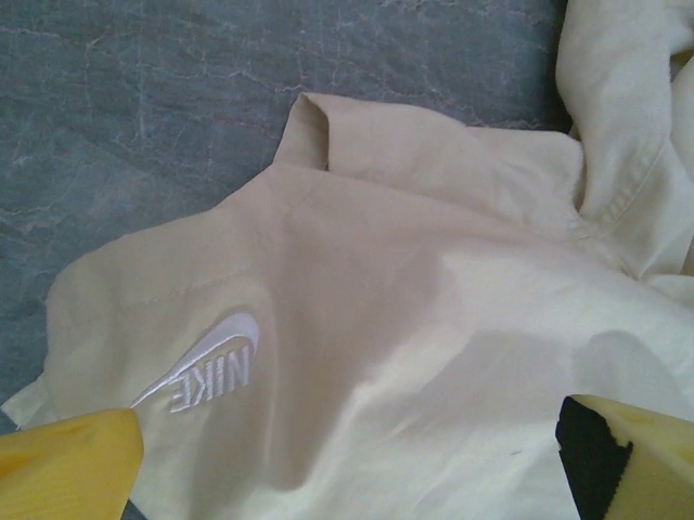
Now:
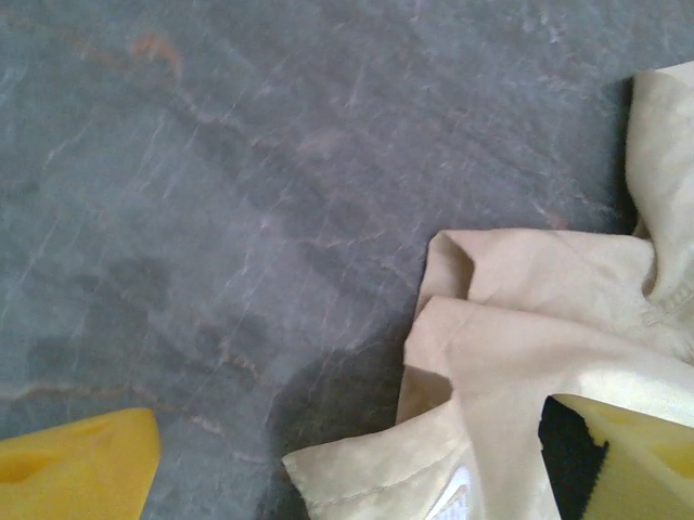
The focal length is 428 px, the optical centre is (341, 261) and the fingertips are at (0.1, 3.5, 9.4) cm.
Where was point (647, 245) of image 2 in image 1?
[575, 145]
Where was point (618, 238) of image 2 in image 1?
[539, 135]
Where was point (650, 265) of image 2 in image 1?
[579, 170]
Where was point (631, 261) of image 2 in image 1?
[555, 163]
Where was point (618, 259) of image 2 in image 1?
[538, 159]
